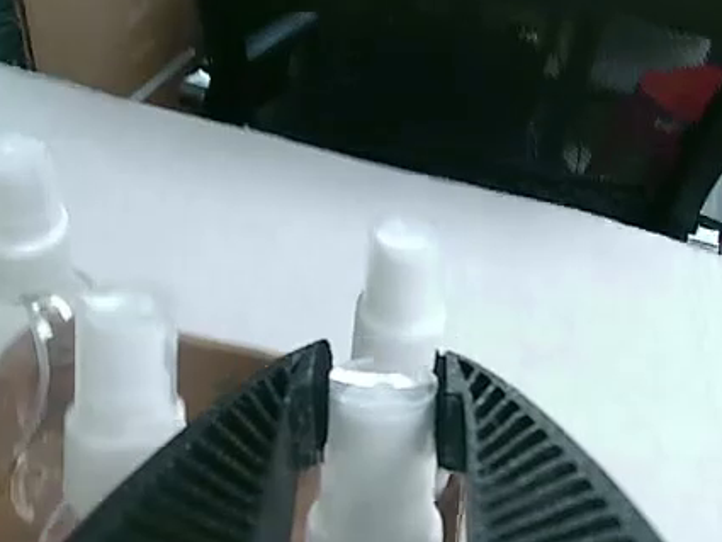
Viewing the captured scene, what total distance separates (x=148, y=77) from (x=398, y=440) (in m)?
1.380

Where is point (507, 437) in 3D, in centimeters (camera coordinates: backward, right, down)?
(-10.8, 2.1, 2.4)

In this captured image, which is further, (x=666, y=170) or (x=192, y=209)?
(x=666, y=170)

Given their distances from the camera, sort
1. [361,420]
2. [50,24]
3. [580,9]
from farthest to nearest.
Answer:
1. [50,24]
2. [580,9]
3. [361,420]

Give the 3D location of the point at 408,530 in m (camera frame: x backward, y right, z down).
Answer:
(-0.139, 0.009, 0.047)

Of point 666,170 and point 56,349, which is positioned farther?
point 666,170

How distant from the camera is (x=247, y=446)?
0.354 ft

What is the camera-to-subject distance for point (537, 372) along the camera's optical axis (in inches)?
14.13

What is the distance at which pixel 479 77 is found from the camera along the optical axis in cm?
55.8

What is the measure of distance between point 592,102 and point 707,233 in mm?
168

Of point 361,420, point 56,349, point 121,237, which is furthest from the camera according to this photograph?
point 121,237

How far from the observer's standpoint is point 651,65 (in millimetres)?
510

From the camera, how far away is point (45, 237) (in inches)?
7.39

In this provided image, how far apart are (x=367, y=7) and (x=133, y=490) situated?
0.502 meters

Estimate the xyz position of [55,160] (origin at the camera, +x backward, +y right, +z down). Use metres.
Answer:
(-0.446, -0.172, -0.062)

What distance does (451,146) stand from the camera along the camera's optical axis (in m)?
0.616

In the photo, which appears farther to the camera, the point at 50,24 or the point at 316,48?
the point at 50,24

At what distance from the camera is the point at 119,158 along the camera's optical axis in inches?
17.87

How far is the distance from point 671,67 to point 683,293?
179 mm

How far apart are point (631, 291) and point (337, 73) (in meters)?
0.310

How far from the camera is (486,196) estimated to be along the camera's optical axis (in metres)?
0.463

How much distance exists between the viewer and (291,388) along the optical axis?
0.405 feet

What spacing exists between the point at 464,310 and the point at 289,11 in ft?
1.042
